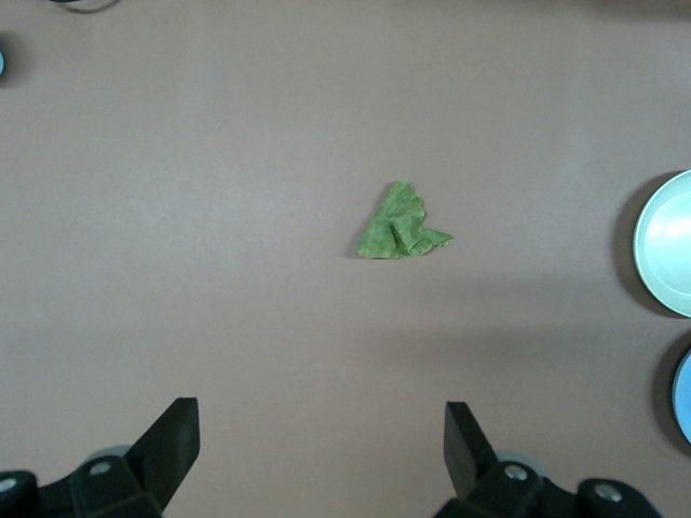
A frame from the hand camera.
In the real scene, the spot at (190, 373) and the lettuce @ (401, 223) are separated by 34.8 centimeters, point to point.
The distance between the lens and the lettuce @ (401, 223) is 54.2 centimeters.
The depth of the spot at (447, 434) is 14.7 centimeters.
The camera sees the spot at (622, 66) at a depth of 54.7 centimeters.
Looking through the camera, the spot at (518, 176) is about 55.3 centimeters away.
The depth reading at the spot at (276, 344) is 56.4 centimeters.
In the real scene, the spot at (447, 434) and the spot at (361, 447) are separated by 45.9 centimeters, point to point.
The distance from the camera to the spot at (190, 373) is 56.8 centimeters.
